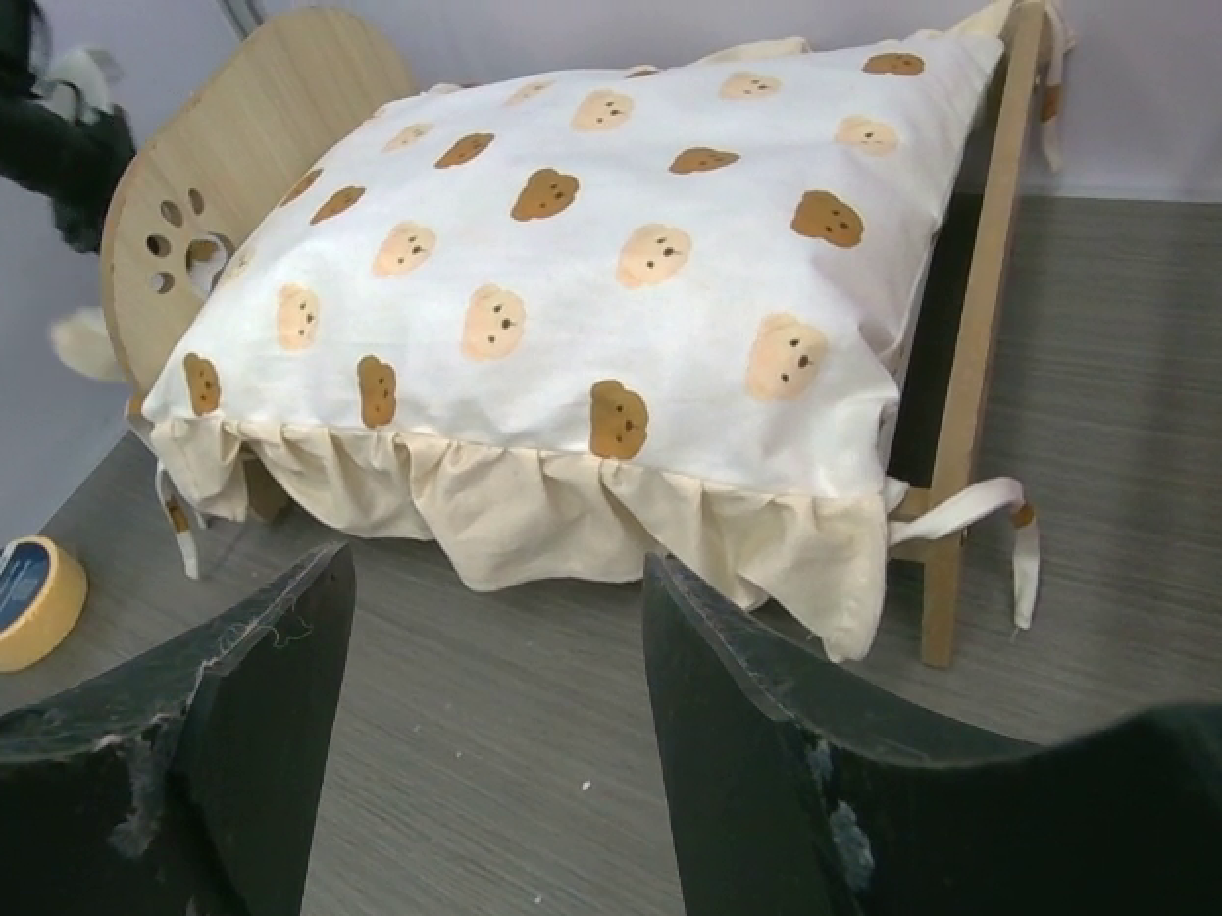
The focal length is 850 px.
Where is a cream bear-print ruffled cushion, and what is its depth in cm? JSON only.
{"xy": [538, 348], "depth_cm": 40.8}
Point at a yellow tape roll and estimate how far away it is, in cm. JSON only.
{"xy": [18, 607], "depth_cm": 65.6}
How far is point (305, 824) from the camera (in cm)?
11.9
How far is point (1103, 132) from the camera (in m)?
0.579
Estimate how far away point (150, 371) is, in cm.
55.6
